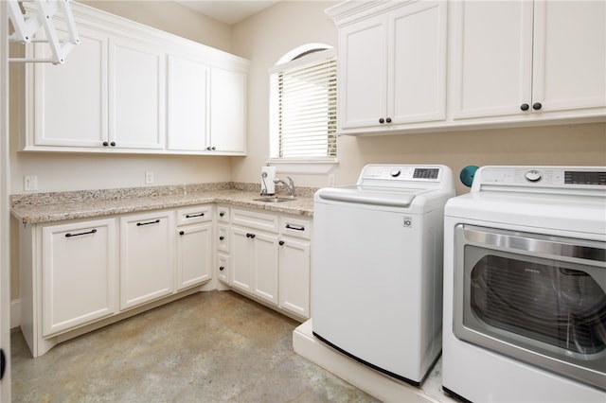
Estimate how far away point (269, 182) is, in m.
3.262
